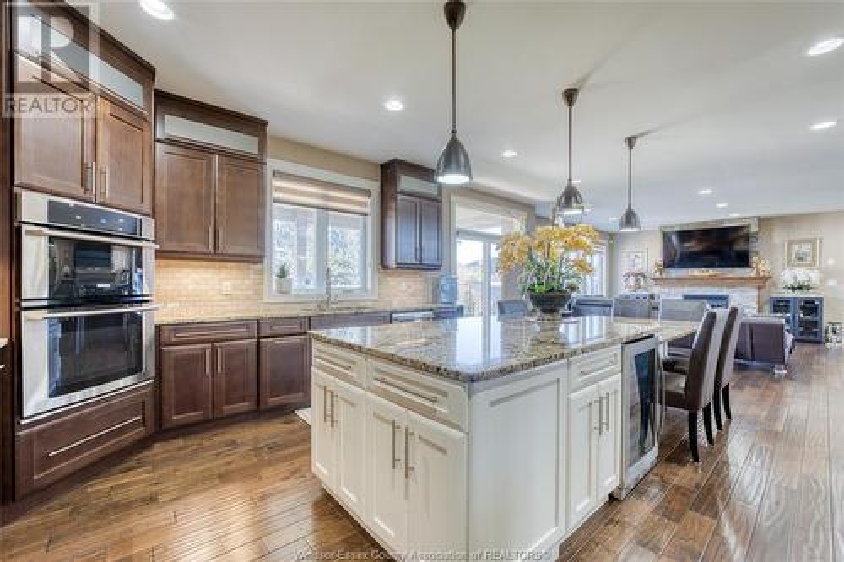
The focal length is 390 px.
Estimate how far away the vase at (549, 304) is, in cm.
291.4
